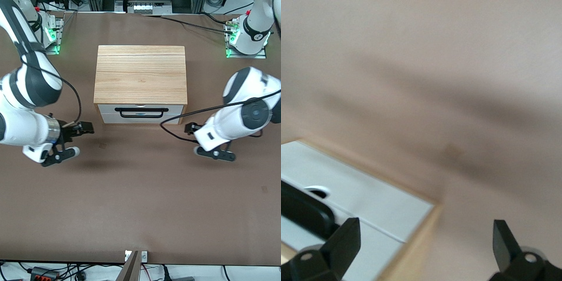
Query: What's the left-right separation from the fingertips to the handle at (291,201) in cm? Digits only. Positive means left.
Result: 18.7
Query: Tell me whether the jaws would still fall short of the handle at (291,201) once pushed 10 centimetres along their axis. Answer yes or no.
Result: Yes
